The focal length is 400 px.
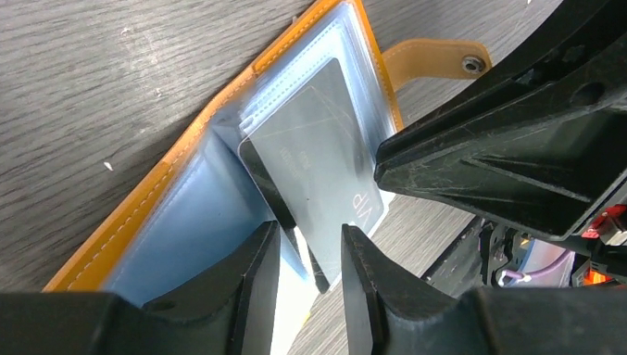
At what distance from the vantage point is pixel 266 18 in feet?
0.450

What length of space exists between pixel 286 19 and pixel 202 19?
1.33 inches

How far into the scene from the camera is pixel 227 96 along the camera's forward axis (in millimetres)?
134

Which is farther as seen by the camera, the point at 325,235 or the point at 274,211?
the point at 325,235

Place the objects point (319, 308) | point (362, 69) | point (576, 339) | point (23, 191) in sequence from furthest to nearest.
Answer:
point (319, 308) > point (362, 69) > point (23, 191) > point (576, 339)

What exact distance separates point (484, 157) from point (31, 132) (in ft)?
0.478

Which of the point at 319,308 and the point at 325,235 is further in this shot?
the point at 319,308

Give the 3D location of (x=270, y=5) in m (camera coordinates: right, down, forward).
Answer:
(-0.015, -0.059, 0.137)

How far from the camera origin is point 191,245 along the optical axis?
123mm

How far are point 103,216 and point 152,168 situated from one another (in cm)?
2.0

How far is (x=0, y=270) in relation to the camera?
0.331ft

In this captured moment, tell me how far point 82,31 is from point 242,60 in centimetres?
4.8

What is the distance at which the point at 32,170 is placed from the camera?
0.329 ft

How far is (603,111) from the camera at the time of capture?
136mm

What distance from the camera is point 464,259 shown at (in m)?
0.333

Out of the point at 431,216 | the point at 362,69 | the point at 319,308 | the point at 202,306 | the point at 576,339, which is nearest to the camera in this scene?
the point at 576,339

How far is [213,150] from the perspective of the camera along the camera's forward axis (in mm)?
127

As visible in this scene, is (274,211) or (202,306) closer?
(202,306)

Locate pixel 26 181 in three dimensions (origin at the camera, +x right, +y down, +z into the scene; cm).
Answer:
(-7.2, 0.1, 10.0)

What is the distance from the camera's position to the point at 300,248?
6.23 inches

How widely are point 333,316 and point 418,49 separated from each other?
0.469 feet

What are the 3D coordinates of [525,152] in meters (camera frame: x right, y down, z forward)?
(0.080, -0.009, 0.150)

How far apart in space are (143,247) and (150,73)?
4.9cm
